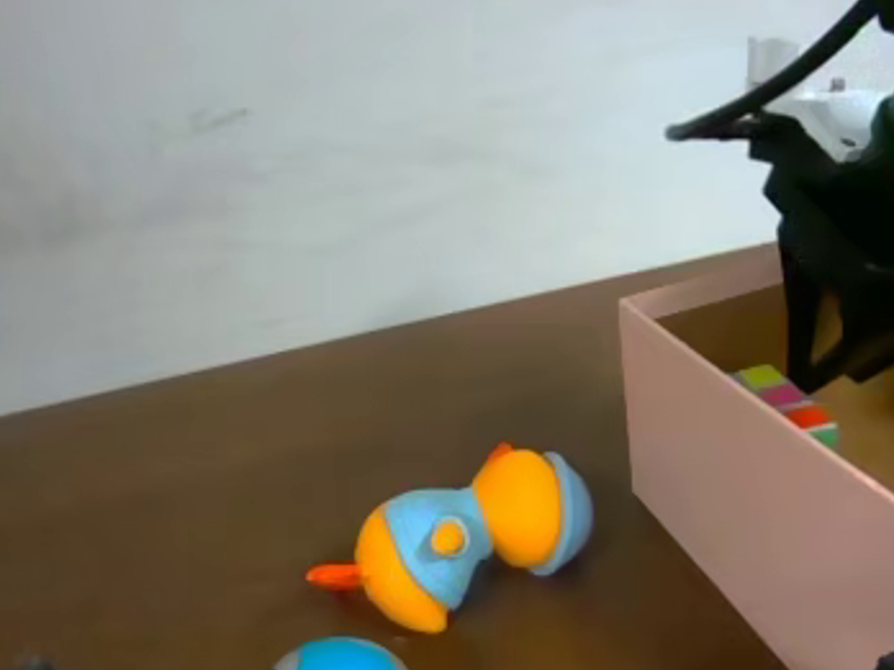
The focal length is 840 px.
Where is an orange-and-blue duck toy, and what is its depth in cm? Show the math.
Pixel: (515, 519)
Endpoints: (367, 591), (578, 481)
Apparent size = sqrt((578 - 367)^2 + (591 - 481)^2) = 238 px
Real size: about 9.9 cm
Distance from the camera = focal length * real size / apparent size = 840 * 9.9 / 238 = 34.9 cm
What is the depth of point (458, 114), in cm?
57.0
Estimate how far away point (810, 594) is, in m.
0.277
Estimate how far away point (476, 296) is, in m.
0.634
